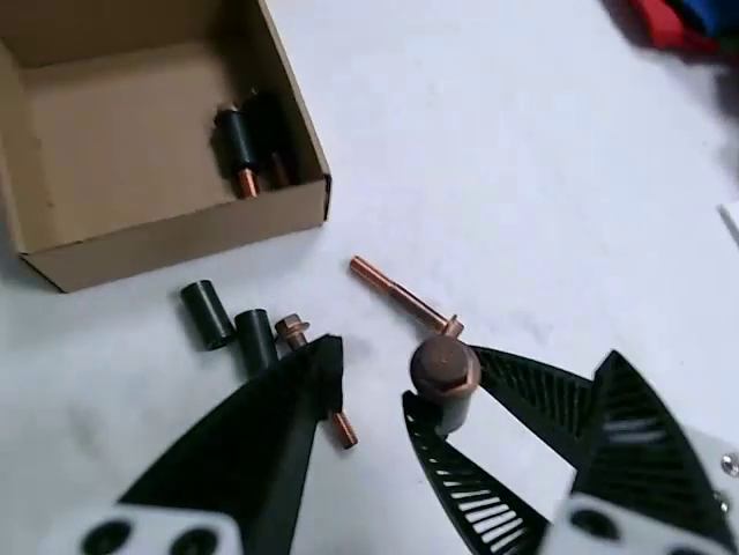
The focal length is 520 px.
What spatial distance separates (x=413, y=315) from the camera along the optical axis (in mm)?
295

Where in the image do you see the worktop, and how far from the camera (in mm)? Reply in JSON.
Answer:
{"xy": [520, 172], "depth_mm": 349}

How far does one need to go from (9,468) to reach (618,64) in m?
0.463

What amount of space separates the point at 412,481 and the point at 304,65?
27.2cm

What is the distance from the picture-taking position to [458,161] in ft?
1.132

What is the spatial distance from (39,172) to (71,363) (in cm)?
11.0

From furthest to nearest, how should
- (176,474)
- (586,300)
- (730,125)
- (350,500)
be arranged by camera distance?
(730,125)
(586,300)
(350,500)
(176,474)

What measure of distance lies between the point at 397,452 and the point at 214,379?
0.340 ft

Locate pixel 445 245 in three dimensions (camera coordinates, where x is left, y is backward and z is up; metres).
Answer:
(-0.047, -0.322, 0.019)

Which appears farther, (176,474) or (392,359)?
(392,359)

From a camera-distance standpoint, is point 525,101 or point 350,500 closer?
point 350,500

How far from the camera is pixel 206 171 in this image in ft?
1.031

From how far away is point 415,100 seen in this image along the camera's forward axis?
0.358 meters

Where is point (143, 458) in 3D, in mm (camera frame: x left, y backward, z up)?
(110, -257, -89)

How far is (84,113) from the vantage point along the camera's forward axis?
1.039 ft

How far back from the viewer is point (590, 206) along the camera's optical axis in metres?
0.347

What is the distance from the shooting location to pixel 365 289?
30.4 cm

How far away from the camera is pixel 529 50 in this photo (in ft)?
1.275
